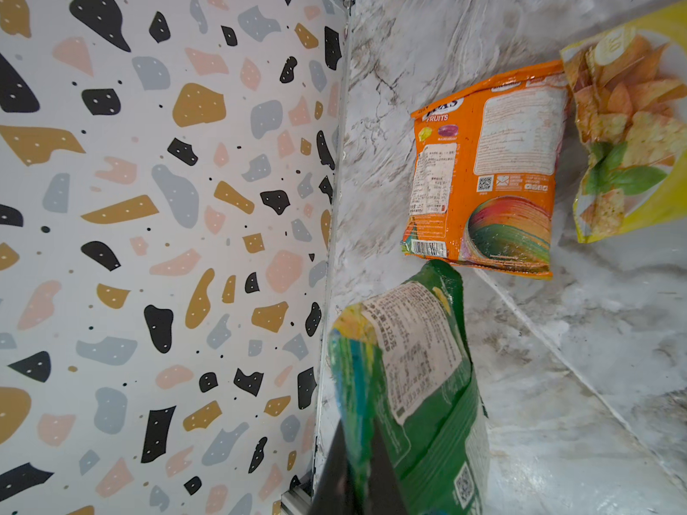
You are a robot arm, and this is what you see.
Of the two, the spot at pixel (177,21) and the spot at pixel (283,445), the farther is the spot at pixel (283,445).
The estimated depth of the spot at pixel (120,61) from the camera is thirty centimetres.
The spot at pixel (412,28) lies at roughly thirty-four centimetres from the camera.
The straight-line distance between the spot at pixel (120,61) and the spot at pixel (387,437) is thirty-eight centimetres.
In camera coordinates, the spot at pixel (22,159) has a depth of twenty-six centimetres.
